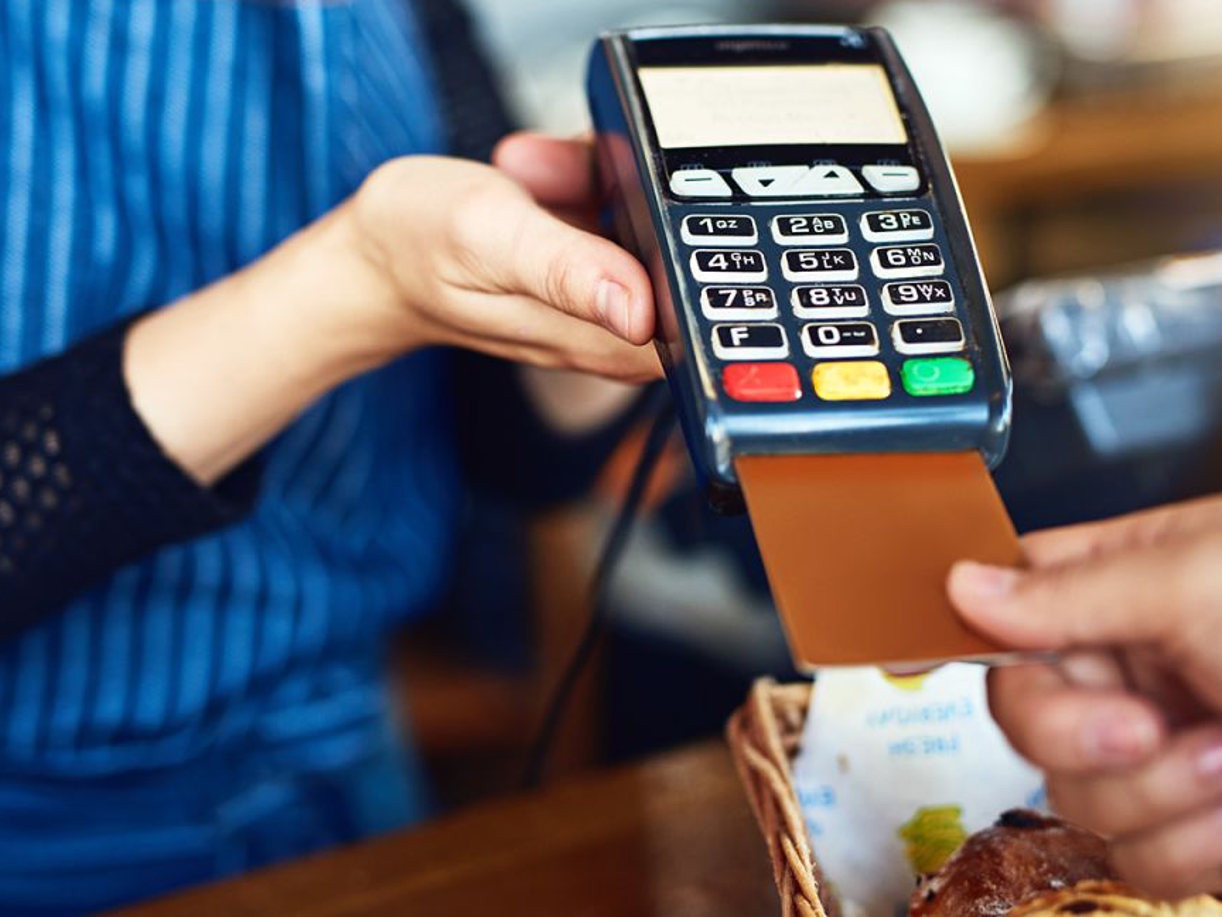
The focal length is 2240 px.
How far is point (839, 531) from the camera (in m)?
0.465
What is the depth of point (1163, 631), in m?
0.437
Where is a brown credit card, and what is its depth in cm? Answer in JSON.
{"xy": [874, 554], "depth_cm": 46.0}
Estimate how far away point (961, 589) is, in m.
0.448
